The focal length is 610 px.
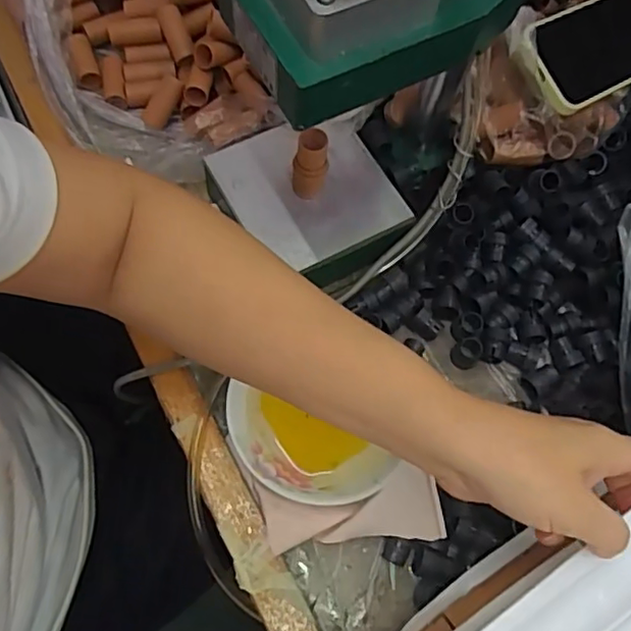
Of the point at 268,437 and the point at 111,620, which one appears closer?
the point at 268,437

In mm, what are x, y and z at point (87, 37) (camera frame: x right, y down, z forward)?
(-205, -250, 539)

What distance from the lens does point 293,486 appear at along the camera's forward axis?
16.26 inches

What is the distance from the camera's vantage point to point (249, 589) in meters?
0.39

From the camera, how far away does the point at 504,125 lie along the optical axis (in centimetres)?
47.4

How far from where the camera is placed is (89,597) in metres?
0.50

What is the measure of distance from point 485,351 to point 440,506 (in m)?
0.12

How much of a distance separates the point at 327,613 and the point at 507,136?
37.5 cm

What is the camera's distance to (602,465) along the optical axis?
29.6 centimetres

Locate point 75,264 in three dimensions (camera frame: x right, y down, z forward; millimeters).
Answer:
(-122, -26, 305)

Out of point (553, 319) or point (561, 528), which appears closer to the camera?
point (561, 528)

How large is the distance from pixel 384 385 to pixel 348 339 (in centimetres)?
2.8

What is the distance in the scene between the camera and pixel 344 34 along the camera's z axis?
280mm

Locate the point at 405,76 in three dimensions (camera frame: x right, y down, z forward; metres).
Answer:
(0.047, -0.126, 0.319)

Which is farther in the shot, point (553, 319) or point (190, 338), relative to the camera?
point (553, 319)

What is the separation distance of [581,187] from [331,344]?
1.059 feet

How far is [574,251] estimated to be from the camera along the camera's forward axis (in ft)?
1.55

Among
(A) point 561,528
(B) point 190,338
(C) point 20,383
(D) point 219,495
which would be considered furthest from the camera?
(C) point 20,383

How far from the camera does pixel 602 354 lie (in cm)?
45.9

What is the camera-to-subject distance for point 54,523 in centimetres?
42.4

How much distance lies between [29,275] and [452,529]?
31.3 centimetres

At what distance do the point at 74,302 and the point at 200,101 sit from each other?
9.85 inches

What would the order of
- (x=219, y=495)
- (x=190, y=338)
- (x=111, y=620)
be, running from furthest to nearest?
(x=111, y=620) > (x=219, y=495) > (x=190, y=338)
